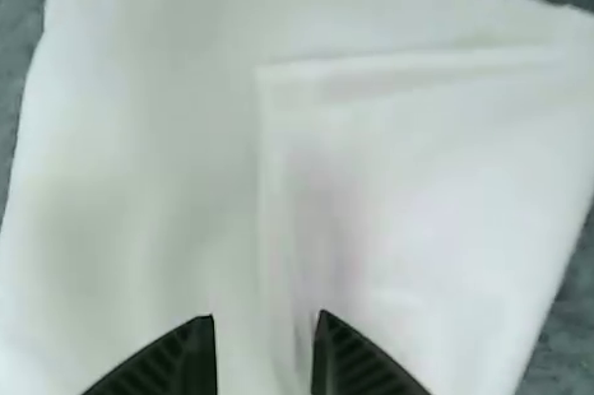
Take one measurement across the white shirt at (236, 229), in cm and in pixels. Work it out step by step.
True size ≈ 14.8 cm
Opposite edges: (10, 186), (555, 290)
Apparent size = sqrt((555 - 10)^2 + (290 - 186)^2) = 555 px
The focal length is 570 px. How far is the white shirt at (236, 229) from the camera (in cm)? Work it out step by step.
Distance from the camera = focal length * true size / apparent size = 570 * 14.8 / 555 = 15.2 cm
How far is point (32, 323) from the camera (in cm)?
15.8
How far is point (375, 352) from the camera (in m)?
0.117
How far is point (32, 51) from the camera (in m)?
0.165
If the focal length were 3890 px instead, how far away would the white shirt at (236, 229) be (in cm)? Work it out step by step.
Distance from the camera = focal length * true size / apparent size = 3890 * 14.8 / 555 = 103.7 cm
